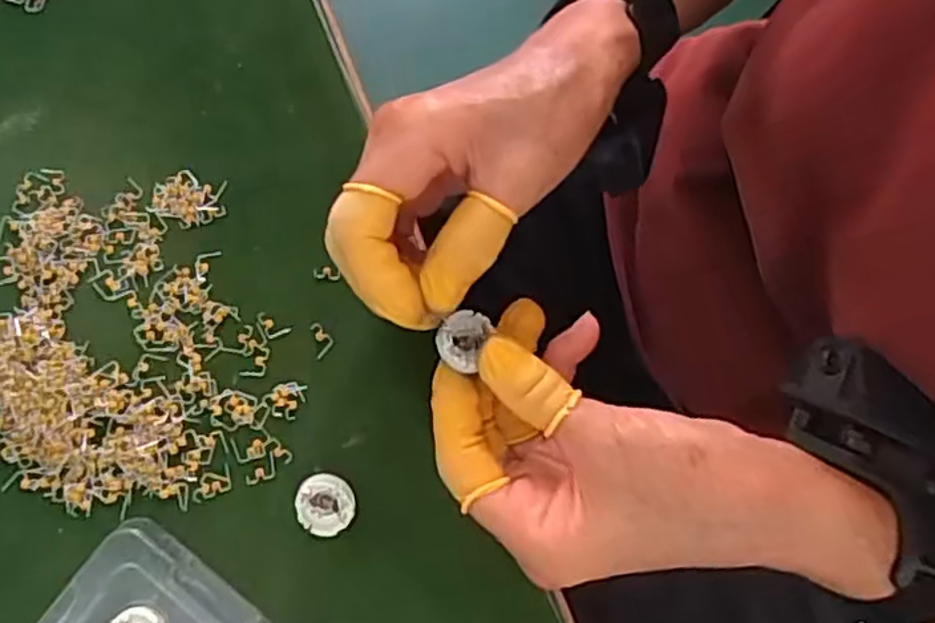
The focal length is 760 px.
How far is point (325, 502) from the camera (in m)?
0.297
